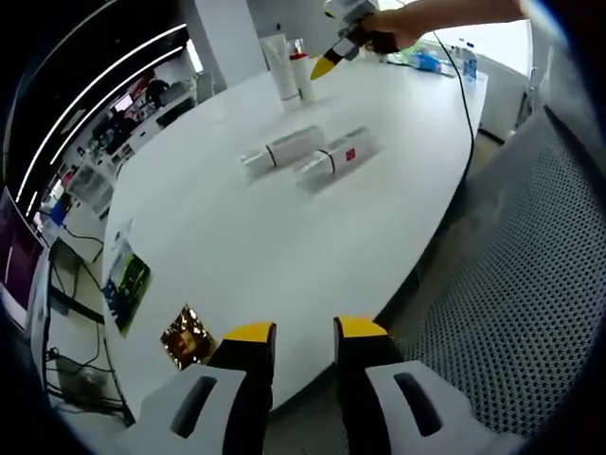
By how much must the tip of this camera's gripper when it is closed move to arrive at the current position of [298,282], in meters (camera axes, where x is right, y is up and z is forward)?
(-0.004, 0.004, 0.044)

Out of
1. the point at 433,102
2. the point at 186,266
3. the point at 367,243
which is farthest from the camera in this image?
the point at 433,102

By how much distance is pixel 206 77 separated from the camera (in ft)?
4.512

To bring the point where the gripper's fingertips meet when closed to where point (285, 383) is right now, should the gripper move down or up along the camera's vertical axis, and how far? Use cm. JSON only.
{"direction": "down", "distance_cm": 6.9}

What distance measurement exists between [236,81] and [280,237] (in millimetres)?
2986

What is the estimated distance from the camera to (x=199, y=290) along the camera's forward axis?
0.594 feet

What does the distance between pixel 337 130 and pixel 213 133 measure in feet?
1.080

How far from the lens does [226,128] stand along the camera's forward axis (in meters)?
0.428

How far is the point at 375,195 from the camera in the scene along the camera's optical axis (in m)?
0.207

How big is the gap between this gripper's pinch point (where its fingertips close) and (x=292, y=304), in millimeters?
37

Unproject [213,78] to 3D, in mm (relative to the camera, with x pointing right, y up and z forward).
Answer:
(-1329, 2135, 2056)

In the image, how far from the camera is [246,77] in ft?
7.216

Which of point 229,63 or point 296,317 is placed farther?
point 229,63

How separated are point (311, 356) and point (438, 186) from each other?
0.223 meters

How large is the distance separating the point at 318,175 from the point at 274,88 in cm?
58.0

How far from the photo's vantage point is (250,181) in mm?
267

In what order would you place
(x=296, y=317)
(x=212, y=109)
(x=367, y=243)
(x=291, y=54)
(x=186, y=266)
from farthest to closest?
(x=212, y=109), (x=291, y=54), (x=186, y=266), (x=367, y=243), (x=296, y=317)

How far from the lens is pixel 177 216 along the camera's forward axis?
0.858 ft

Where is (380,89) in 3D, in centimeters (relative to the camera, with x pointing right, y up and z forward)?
(19.7, 36.8, 41.8)

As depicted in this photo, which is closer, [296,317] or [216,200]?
[296,317]

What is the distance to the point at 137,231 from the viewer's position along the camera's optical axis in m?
0.272

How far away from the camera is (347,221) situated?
7.69 inches

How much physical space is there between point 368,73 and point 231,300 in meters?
0.802

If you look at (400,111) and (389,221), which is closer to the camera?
(389,221)

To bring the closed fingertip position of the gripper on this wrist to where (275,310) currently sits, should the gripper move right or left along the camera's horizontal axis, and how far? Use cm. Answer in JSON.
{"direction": "left", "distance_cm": 2.4}

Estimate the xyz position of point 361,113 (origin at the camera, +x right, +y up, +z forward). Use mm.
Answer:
(106, 221, 335)

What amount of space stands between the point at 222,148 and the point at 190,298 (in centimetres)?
29.9
